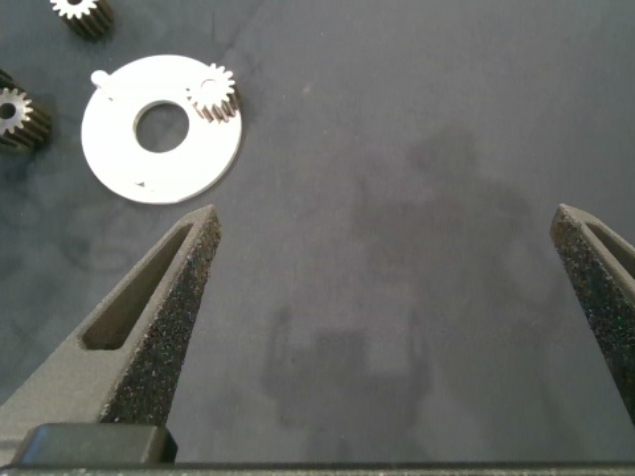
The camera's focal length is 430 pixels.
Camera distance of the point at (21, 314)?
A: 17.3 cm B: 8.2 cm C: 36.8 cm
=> C
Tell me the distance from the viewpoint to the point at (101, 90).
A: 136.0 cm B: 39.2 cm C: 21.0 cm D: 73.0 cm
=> B
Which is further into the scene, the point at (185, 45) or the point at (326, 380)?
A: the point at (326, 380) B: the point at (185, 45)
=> B
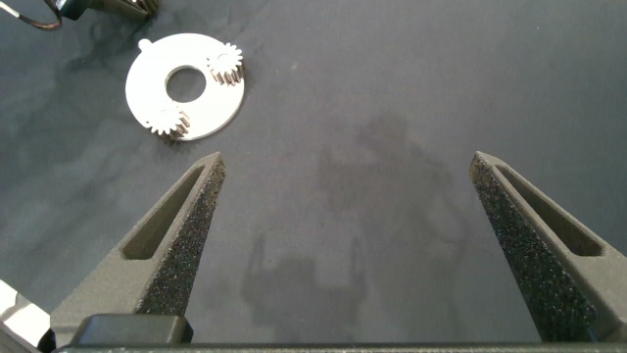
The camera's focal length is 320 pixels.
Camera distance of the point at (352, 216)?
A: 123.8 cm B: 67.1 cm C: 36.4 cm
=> C
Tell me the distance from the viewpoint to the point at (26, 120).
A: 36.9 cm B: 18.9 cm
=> A
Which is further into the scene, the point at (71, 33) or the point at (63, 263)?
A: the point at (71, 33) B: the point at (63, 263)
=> A
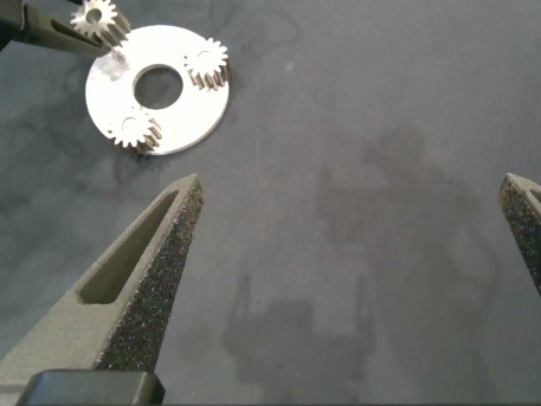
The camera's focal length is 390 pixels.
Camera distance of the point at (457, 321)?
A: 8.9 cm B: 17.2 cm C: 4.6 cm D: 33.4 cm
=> D
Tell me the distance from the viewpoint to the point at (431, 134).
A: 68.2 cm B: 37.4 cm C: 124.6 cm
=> B
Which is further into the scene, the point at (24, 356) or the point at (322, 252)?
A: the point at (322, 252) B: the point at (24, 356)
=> A
